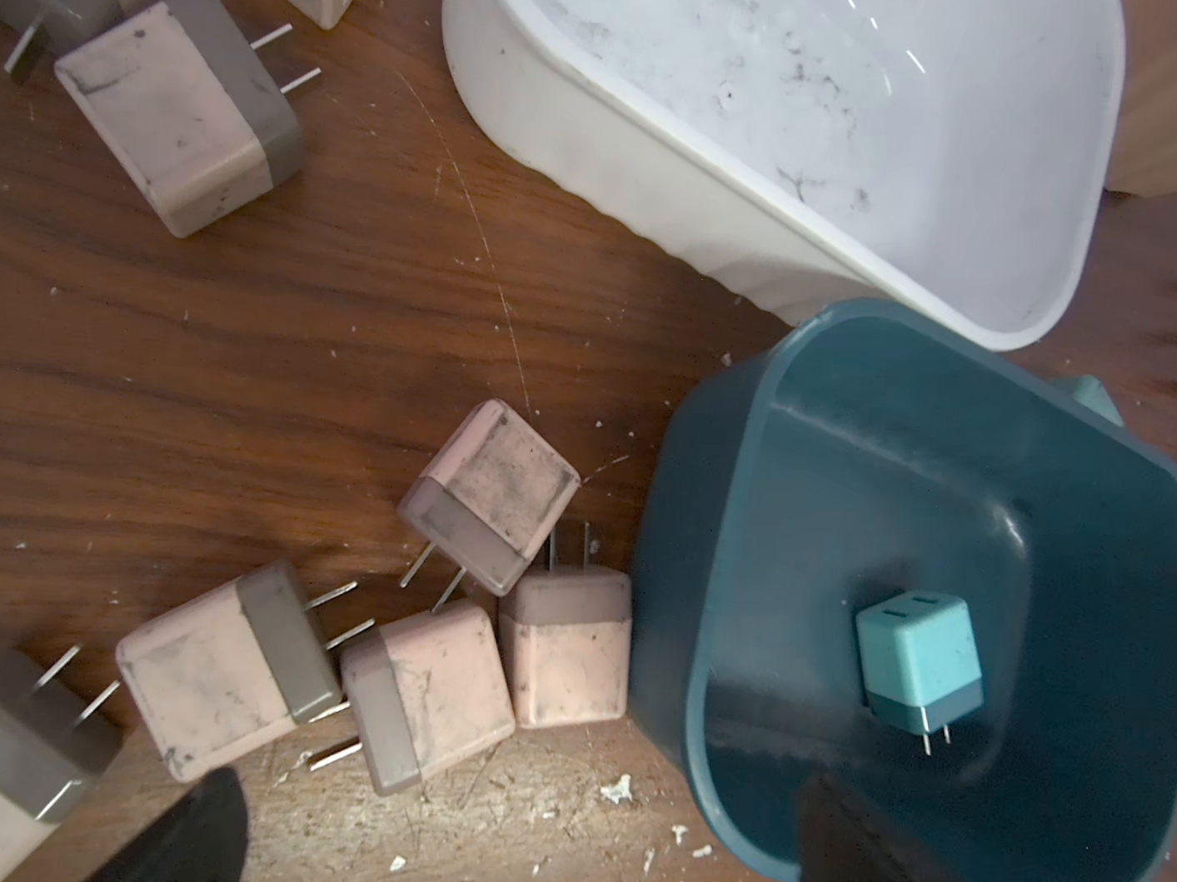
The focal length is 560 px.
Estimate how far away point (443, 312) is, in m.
0.193
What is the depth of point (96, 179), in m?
0.160
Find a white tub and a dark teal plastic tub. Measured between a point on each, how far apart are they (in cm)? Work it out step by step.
White tub: pixel (826, 100), depth ≈ 24.4 cm
Dark teal plastic tub: pixel (871, 465), depth ≈ 25.2 cm
Offset in the image plane ≈ 15.1 cm
Depth offset = 25.2 − 24.4 = 0.8 cm
Total distance = √(offset in the image plane² + depth offset²) = √(15.1² + 0.8²) = 15.1 cm
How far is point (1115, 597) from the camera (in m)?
0.247
